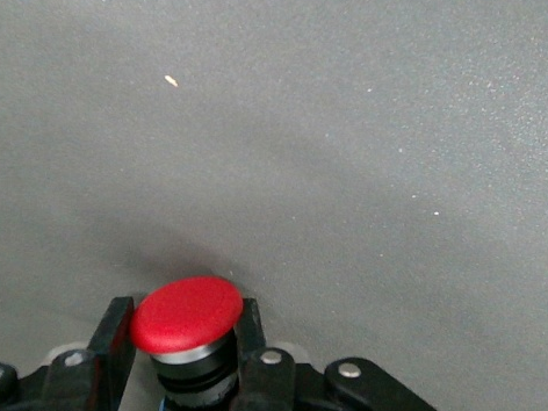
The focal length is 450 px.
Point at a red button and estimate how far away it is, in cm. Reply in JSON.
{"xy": [190, 312], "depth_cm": 13.6}
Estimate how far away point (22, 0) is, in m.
0.151
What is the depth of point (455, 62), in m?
0.147
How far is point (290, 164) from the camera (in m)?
0.157
